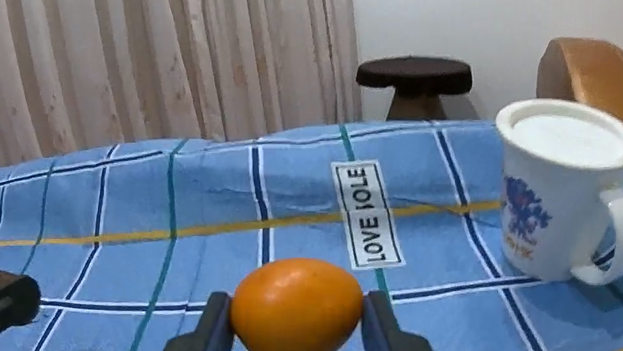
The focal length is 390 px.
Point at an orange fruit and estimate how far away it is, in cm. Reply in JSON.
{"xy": [297, 321], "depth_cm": 10.6}
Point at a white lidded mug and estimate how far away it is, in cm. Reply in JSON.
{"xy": [563, 195], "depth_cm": 17.9}
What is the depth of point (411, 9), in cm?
214.8
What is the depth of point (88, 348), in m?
0.21
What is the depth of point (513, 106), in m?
0.23
